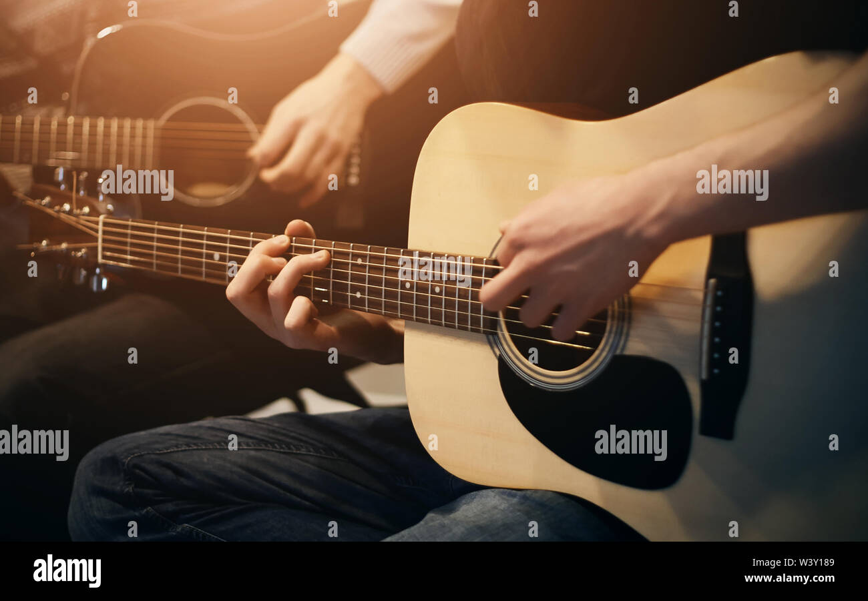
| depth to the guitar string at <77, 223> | 32in |
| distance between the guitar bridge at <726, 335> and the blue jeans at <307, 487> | 18in |
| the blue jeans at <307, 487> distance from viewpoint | 30in |
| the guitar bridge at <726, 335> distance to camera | 24in |
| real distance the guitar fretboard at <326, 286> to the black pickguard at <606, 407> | 12in |
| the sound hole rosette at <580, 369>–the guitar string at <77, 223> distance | 23in |
